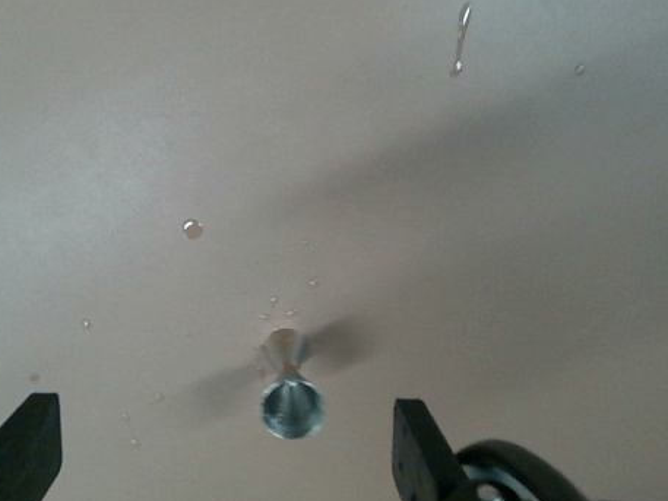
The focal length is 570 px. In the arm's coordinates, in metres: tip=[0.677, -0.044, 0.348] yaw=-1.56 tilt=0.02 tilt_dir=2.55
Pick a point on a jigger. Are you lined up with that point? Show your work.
Jigger: pixel (293, 392)
Spot straight below the gripper: (255, 241)
Gap right in the image ~ 0.028 m
Gap up in the image ~ -0.097 m
Image right, in the arm's axes = (cos(yaw), sin(yaw)) = (cos(-1.56), sin(-1.56)) = (0.011, -1.000)
Image up, in the arm's axes = (-sin(yaw), cos(yaw)) = (1.000, 0.011)
Move = gap right * image right + gap up * image up = 0.028 * (0.011, -1.000) + (-0.097) * (1.000, 0.011) = (-0.097, -0.029) m
Goal = tip + move = (0.677, -0.044) + (-0.097, -0.029) = (0.580, -0.073) m
Length of the move = sqrt((-0.097)**2 + (-0.029)**2) = 0.101 m
Lined up (within 0.02 m)? 0.101 >= 0.02, so no
